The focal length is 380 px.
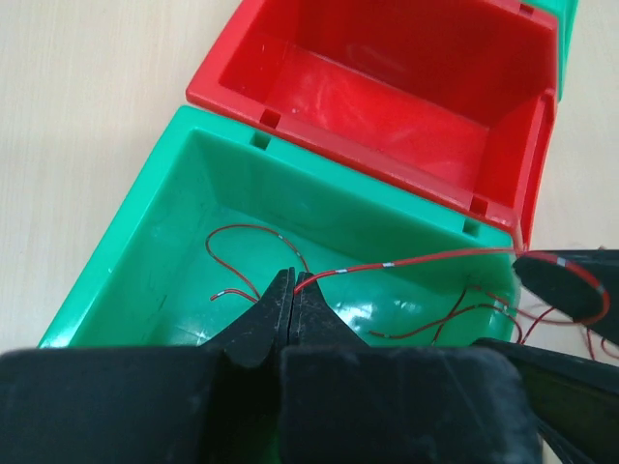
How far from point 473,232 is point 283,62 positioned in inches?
6.22

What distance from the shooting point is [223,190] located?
189mm

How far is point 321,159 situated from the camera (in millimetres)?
146

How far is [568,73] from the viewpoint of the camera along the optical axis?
28.1cm

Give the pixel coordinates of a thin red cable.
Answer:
(426, 259)

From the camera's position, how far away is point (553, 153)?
26.0 centimetres

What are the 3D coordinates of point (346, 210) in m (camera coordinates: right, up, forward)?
(0.014, 0.011, 0.158)

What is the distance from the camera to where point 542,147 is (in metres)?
0.211

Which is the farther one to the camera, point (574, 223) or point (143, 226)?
point (574, 223)

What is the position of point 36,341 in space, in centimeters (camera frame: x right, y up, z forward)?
(-13.6, -5.1, 18.5)

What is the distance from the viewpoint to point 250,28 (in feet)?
0.515

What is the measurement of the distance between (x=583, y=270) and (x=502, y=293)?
56 millimetres

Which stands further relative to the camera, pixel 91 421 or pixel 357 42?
pixel 357 42

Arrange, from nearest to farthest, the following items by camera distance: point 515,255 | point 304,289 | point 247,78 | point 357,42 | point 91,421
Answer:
1. point 91,421
2. point 304,289
3. point 515,255
4. point 247,78
5. point 357,42

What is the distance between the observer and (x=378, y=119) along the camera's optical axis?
24.2 centimetres

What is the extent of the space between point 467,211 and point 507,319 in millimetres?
60

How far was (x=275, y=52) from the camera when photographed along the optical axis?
205mm

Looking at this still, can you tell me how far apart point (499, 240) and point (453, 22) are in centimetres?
12.2
